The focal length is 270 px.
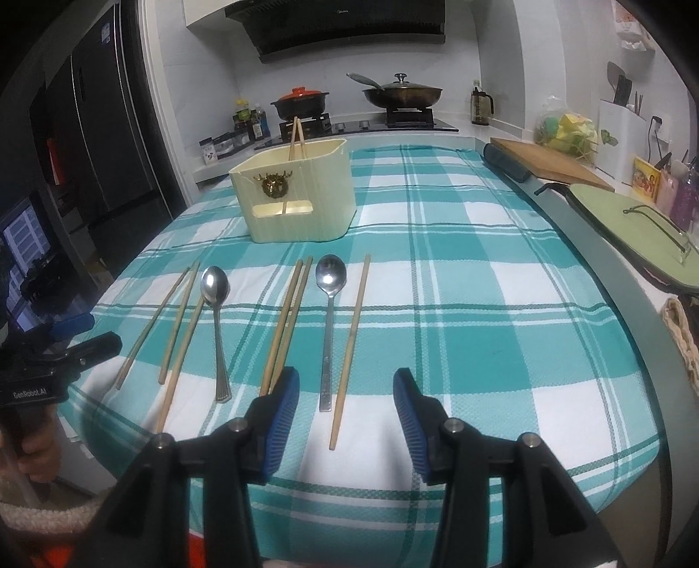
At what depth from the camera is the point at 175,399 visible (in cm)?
21.1

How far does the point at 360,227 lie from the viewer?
396 mm

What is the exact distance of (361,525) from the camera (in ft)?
0.410

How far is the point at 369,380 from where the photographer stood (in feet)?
0.687

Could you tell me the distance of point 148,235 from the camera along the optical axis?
3.296 ft

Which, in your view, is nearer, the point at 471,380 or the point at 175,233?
the point at 471,380

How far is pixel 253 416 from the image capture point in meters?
0.079

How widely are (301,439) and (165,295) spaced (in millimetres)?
317

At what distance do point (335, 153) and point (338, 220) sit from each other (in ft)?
0.315

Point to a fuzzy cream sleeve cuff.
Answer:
(39, 529)

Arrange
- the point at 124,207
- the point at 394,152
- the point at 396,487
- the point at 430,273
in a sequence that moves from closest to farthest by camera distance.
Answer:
the point at 396,487
the point at 430,273
the point at 394,152
the point at 124,207

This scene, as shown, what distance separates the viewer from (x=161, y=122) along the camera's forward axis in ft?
2.074

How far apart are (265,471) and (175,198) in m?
1.127

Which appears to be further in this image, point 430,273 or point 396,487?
point 430,273

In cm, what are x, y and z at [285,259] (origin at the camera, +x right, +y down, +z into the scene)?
(-8.0, -5.7, 35.6)

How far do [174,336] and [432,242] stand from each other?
13.79 inches

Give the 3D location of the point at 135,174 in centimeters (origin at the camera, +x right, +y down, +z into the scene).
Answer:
(-89.3, -54.4, 78.6)

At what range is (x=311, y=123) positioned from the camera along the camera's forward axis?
92.1 cm
